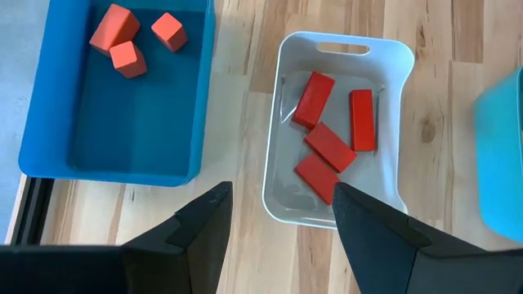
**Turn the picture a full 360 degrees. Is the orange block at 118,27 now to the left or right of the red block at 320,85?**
left

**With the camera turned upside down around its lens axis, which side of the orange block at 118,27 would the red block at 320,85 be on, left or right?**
left

